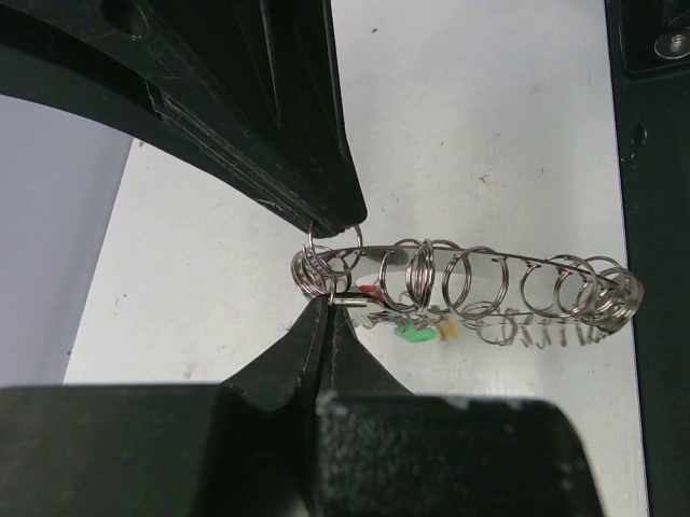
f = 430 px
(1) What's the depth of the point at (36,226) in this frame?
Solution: around 627 millimetres
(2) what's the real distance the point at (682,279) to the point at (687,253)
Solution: around 19 millimetres
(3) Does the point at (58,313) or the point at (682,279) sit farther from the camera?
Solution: the point at (58,313)
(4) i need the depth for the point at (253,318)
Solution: around 475 millimetres
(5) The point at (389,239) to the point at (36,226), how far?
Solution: around 546 millimetres
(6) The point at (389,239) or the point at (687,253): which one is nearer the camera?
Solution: the point at (687,253)
